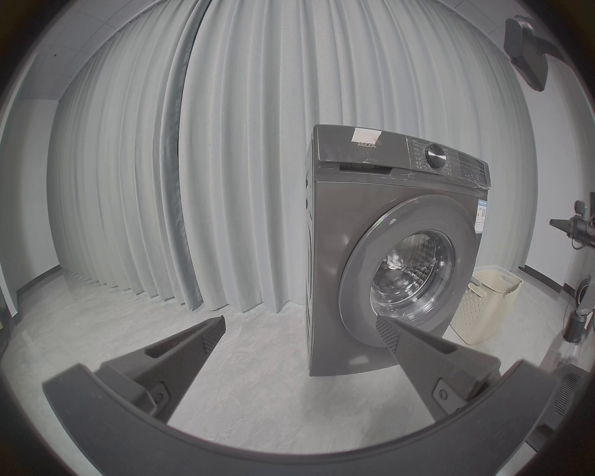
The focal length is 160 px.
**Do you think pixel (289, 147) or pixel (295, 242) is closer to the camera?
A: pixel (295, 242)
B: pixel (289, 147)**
B

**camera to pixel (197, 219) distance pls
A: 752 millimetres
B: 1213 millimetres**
A

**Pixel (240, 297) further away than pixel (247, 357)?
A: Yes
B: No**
A

